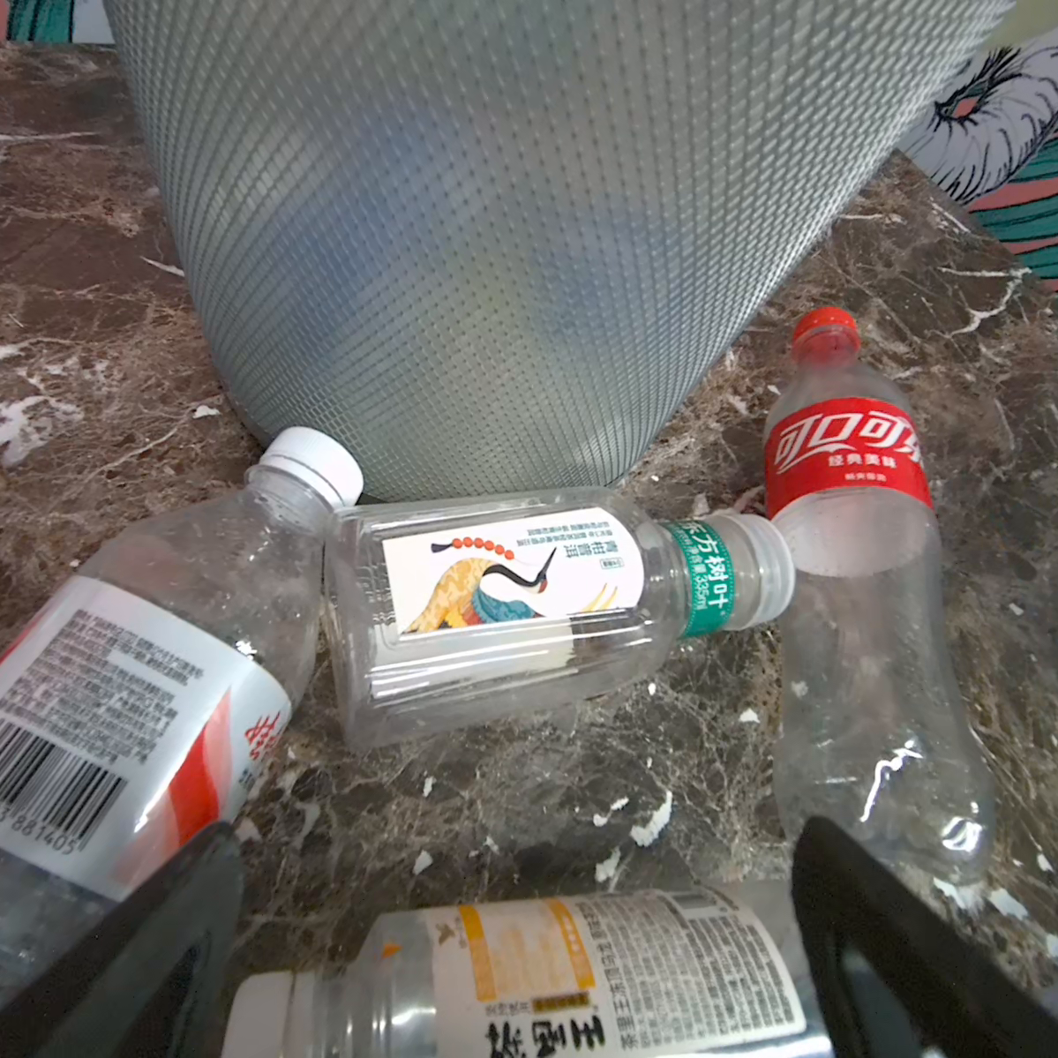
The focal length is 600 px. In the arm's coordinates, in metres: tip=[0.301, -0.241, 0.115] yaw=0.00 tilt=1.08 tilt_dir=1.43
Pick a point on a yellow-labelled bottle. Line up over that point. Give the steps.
Yellow-labelled bottle: at (598, 971)
Spot straight below the gripper: (417, 896)
Error right in the picture: about 0.035 m
Error up in the picture: about -0.016 m
Picture right, in the arm's axes = (cos(yaw), sin(yaw)) = (cos(0.00), sin(0.00)) = (1.000, 0.000)
Picture up, in the arm's axes = (-sin(yaw), cos(yaw)) = (0.000, 1.000)
Move = error right * picture right + error up * picture up = 0.035 * (1.000, 0.000) + (-0.016) * (0.000, 1.000) = (0.035, -0.016) m
Target = tip + move = (0.301, -0.241) + (0.035, -0.016) = (0.336, -0.257) m
Length of the move = sqrt(0.035^2 + (-0.016)^2) = 0.038 m
Lined up already (within 0.02 m)? 0.038 >= 0.02, so no
